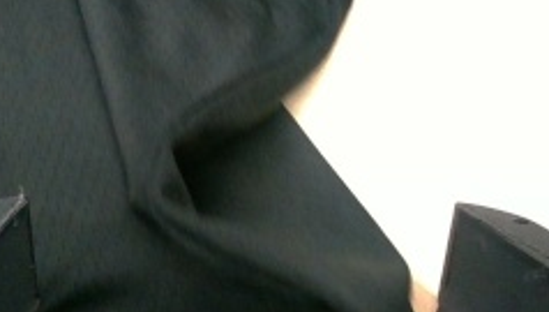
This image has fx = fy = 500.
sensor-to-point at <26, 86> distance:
13.5 centimeters
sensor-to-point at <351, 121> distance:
14.2 centimeters
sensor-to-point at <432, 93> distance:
15.6 centimeters
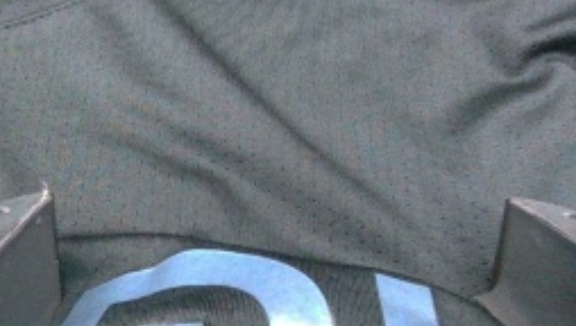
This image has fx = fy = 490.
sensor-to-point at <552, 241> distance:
8.7 centimeters
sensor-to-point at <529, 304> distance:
9.1 centimeters
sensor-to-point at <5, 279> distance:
6.9 centimeters
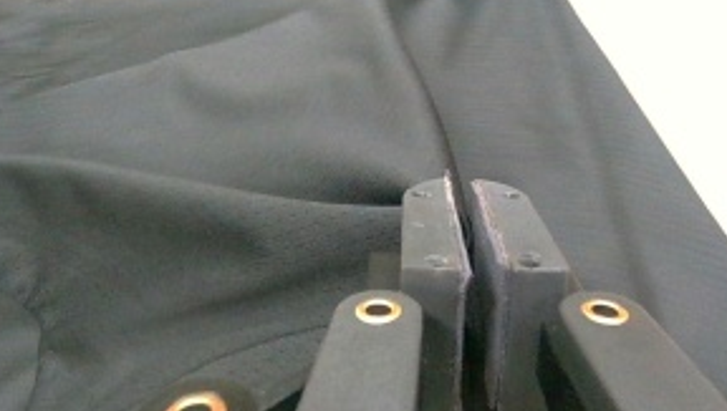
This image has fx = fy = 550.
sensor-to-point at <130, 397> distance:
14.7 centimeters
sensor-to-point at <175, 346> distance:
16.3 centimeters
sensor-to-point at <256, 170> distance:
19.6 centimeters
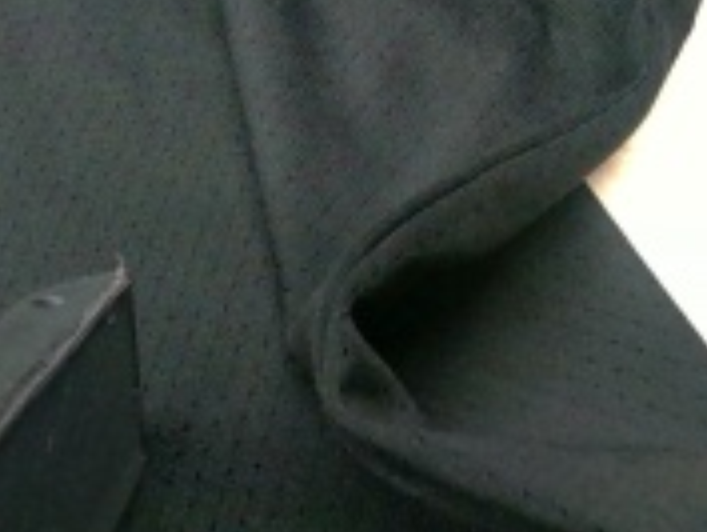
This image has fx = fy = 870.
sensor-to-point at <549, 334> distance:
11.0 centimeters
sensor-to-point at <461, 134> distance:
13.3 centimeters
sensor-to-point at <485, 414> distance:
10.3 centimeters
